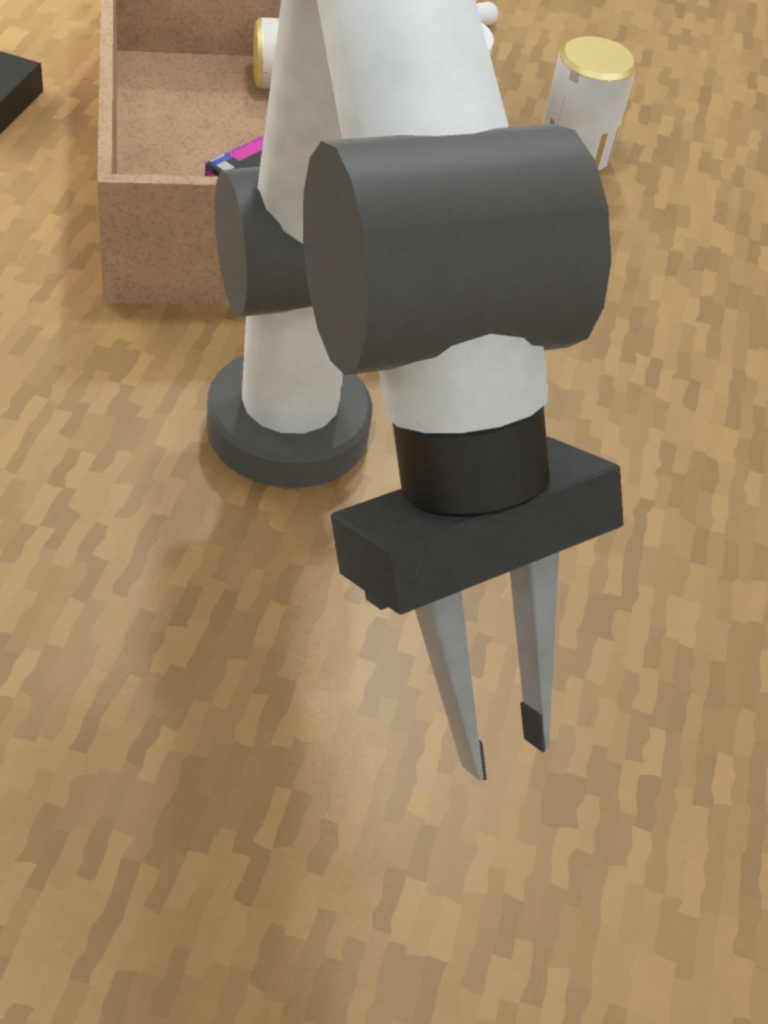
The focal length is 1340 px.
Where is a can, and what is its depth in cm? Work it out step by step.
Location: (591, 92)
Edge pixels: (550, 90), (623, 110)
Apparent span = √((623 - 550)² + (110 - 90)²) = 76 px
Real span ≈ 7.2 cm
Depth = focal length × real span / apparent span = 1340 × 7.2 / 76 = 126.9 cm
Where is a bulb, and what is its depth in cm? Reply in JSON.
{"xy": [487, 12], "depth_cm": 147.1}
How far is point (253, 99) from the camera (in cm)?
133.1
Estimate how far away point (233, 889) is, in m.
0.79
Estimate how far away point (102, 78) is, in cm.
111.4
